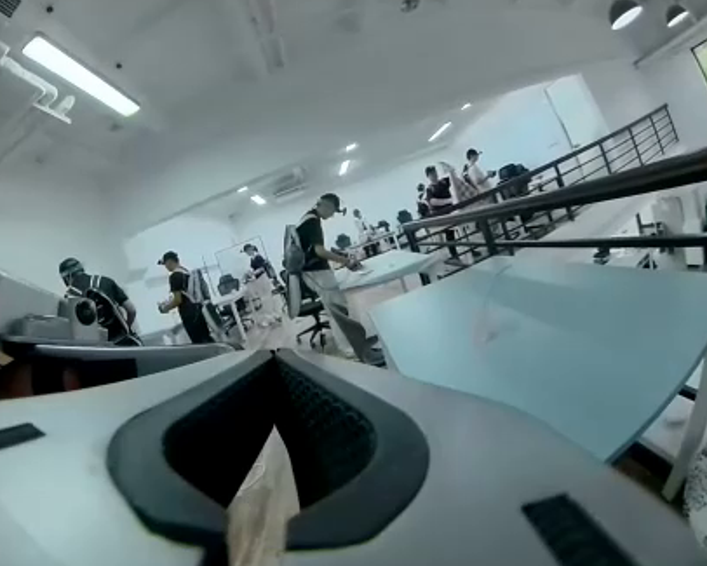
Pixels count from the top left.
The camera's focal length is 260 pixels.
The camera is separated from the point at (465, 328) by 93.8 cm.
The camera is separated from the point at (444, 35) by 289.1 cm.
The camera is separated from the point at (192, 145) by 259.8 cm.
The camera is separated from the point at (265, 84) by 261.9 cm.
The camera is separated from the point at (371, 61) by 281.8 cm.
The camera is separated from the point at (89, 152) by 185.7 cm.
